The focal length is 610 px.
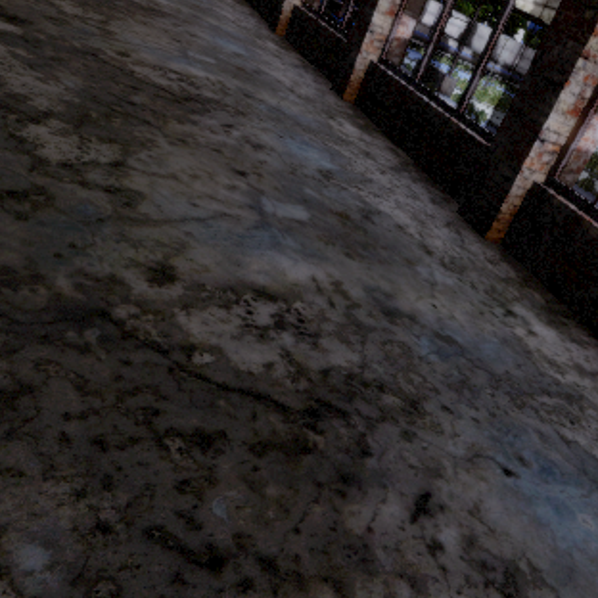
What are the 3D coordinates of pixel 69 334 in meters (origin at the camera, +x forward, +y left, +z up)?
(2.62, 0.89, -0.15)

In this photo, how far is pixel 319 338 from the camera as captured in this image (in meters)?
3.22

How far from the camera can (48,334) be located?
8.47ft

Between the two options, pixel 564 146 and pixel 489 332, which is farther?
pixel 564 146

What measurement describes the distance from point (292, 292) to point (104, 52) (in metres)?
4.37

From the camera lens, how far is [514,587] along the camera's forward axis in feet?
7.08

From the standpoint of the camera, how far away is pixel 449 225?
5.82 m

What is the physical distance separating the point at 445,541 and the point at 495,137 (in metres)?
4.65

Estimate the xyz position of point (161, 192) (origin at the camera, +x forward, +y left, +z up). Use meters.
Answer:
(4.13, 0.84, 0.68)

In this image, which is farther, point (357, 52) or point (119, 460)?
point (357, 52)

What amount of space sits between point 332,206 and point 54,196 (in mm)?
2201

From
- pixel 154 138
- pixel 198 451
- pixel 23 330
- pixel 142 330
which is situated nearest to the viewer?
pixel 198 451

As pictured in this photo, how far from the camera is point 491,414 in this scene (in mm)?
3125

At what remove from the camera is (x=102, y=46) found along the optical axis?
22.3ft

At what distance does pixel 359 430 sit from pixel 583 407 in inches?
67.5

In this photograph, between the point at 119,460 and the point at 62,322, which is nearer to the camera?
the point at 119,460

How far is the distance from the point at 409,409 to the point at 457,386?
1.55 feet

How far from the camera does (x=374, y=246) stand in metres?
4.64

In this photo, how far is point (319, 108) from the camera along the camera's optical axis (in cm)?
827

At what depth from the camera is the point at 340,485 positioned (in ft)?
7.69

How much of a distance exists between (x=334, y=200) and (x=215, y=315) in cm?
243

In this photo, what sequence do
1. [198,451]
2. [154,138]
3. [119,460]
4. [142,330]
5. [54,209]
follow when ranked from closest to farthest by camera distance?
[119,460] < [198,451] < [142,330] < [54,209] < [154,138]

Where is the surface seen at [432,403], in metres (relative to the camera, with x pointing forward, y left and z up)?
(3.04, -0.69, -0.53)
